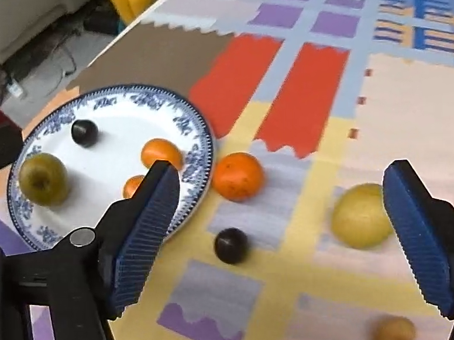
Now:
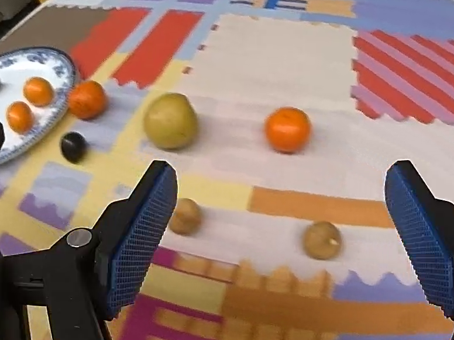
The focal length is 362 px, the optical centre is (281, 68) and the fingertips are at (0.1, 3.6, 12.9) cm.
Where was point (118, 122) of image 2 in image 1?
[281, 206]
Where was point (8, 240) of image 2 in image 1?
out of view
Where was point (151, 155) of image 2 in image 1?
[335, 254]
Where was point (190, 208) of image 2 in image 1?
[403, 326]
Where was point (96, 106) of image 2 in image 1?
[253, 186]
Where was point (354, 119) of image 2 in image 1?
out of view
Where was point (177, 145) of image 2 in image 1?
[368, 243]
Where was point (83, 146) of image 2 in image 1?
[243, 244]
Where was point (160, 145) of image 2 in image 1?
[346, 243]
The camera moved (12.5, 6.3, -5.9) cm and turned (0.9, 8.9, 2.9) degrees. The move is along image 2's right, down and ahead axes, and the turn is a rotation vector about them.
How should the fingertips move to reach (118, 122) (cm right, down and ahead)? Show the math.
Same point in image 1: (281, 206)
Lens distortion: too large to triangulate
Estimated depth ~ 33.1 cm
Right of the camera ~ -16.2 cm
Down from the camera ~ 5.5 cm
From the fingertips = (right, down, depth) - fingertips = (-16.2, 5.5, 33.1) - (0.1, 3.6, 12.9) = (-16.3, 1.9, 20.2) cm
Would the fingertips close on that exact spot? no
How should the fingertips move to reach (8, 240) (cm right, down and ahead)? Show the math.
Same point in image 1: out of view, so can't triangulate
Estimated depth ~ 21.0 cm
Right of the camera ~ -22.7 cm
Down from the camera ~ 14.4 cm
From the fingertips = (right, down, depth) - fingertips = (-22.7, 14.4, 21.0) - (0.1, 3.6, 12.9) = (-22.8, 10.8, 8.1) cm
Would the fingertips close on that exact spot? no
